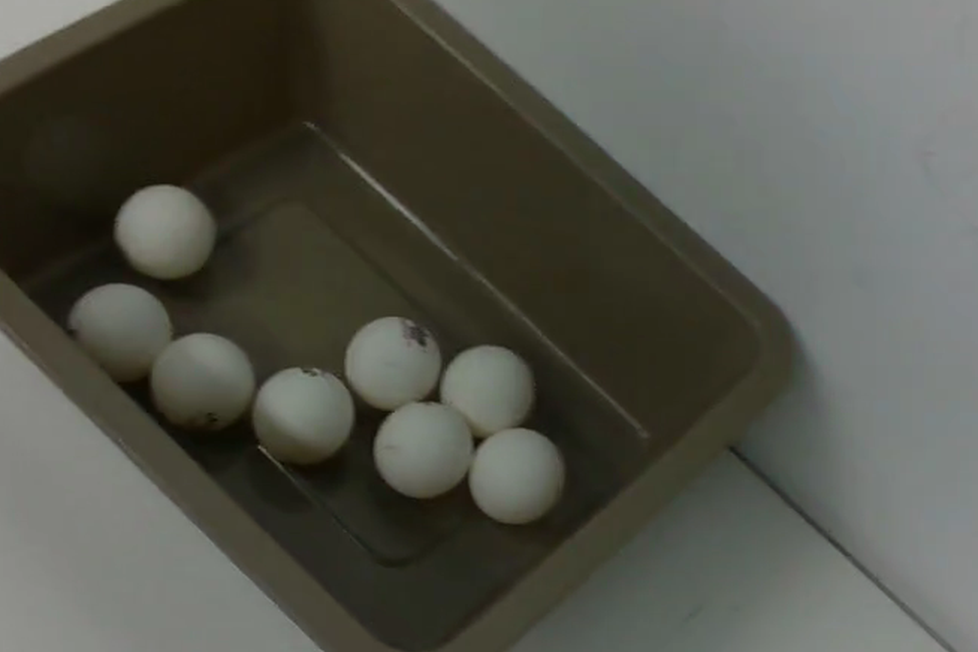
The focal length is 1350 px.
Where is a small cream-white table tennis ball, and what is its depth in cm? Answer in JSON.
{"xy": [163, 226], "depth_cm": 57.9}
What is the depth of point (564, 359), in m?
0.62
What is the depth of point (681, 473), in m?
0.49
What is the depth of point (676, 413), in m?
0.59
